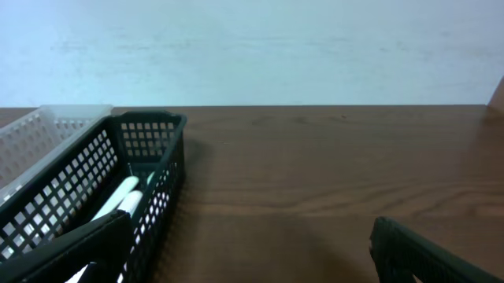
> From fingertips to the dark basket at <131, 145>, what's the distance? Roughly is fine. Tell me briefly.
Something like 355 mm.
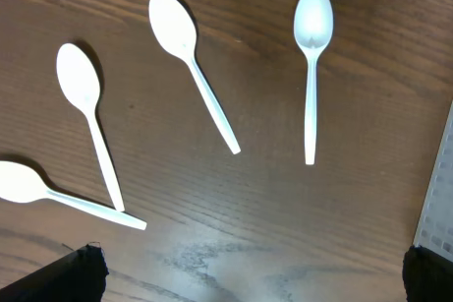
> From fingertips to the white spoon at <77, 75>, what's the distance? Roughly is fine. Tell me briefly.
Something like 289 mm.
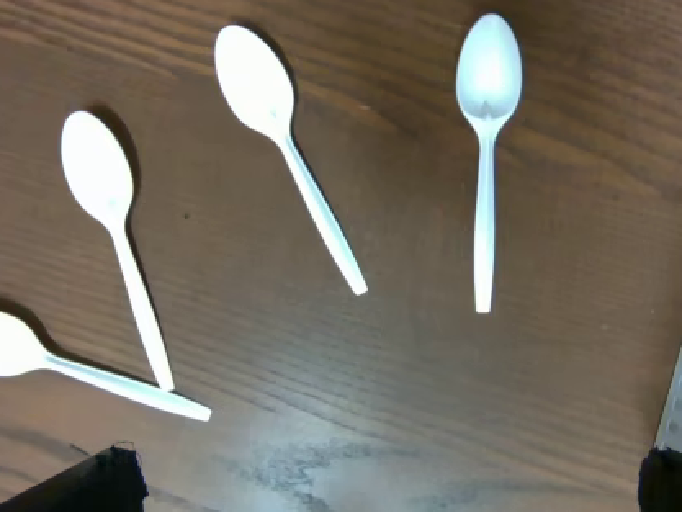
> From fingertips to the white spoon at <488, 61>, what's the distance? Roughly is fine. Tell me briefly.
Something like 269 mm.
